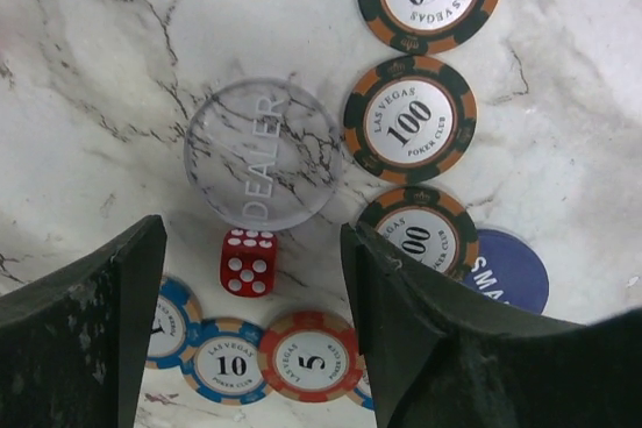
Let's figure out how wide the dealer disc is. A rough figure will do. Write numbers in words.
five centimetres
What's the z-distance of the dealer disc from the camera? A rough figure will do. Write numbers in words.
fifteen centimetres
